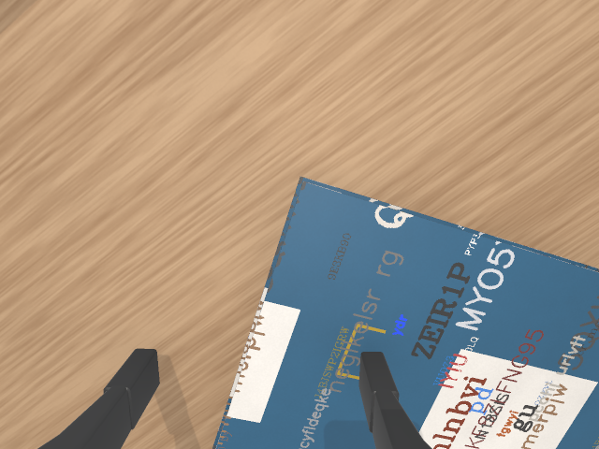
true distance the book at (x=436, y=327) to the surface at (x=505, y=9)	12.1 cm.
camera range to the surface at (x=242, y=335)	15.3 cm.
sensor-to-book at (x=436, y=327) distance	14.6 cm.
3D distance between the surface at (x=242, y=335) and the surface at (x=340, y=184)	7.6 cm.
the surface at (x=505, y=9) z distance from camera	12.4 cm.
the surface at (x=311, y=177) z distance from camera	13.6 cm.
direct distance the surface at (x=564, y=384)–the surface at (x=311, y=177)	14.9 cm.
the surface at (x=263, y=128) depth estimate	12.9 cm.
